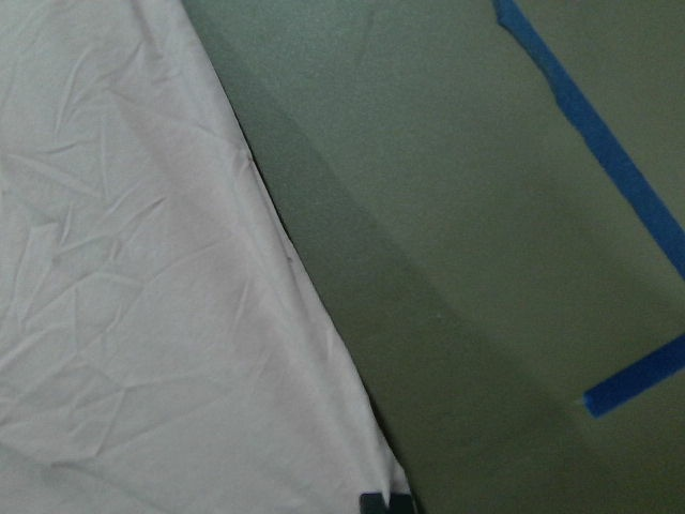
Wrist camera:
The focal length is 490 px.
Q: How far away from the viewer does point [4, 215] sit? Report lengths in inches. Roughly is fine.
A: Roughly 9 in.
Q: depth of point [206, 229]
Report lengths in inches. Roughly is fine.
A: Roughly 8 in.
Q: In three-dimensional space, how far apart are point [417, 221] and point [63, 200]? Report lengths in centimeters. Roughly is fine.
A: Roughly 16 cm.
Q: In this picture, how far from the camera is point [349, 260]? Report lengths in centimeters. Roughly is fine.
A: Roughly 20 cm.
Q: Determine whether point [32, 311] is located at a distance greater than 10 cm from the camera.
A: Yes.
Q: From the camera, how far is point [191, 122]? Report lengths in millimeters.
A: Roughly 214 mm.
